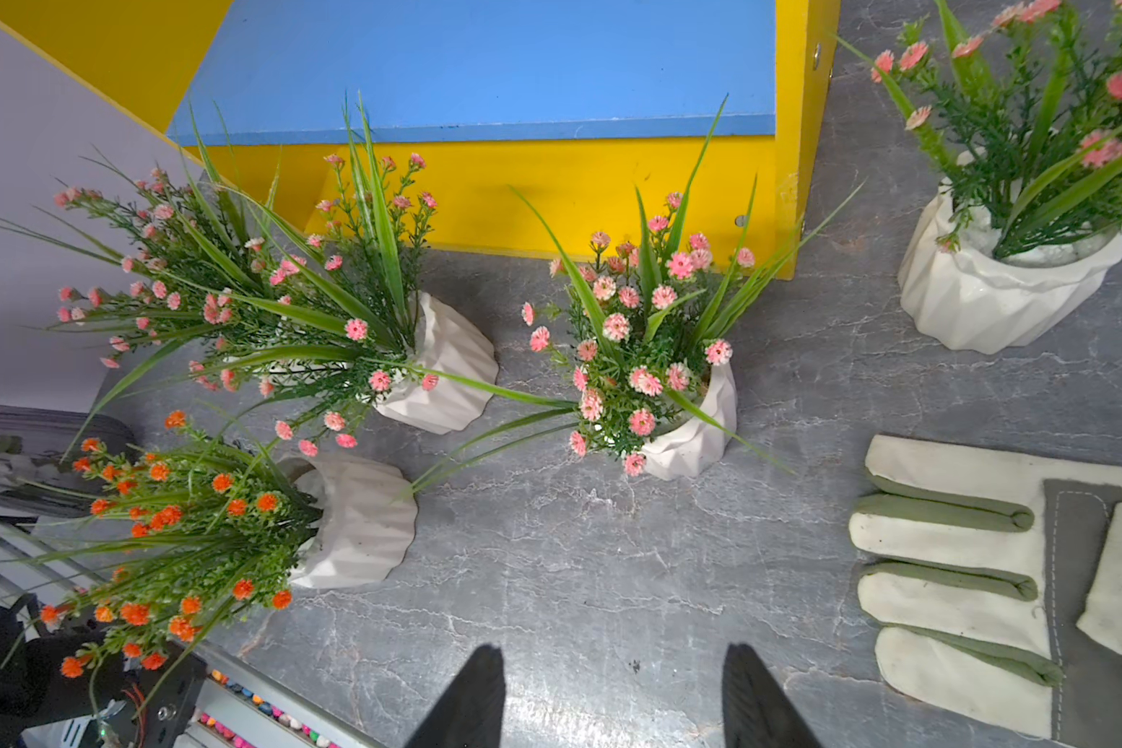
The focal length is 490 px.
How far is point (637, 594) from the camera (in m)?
0.322
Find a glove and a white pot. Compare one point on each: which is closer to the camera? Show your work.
Glove: at (1078, 597), depth ~ 24.7 cm
White pot: at (679, 455), depth ~ 27.7 cm
Compare the depths: 24.7 < 27.7
Answer: glove
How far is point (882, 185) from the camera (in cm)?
34.6
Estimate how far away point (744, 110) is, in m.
0.225
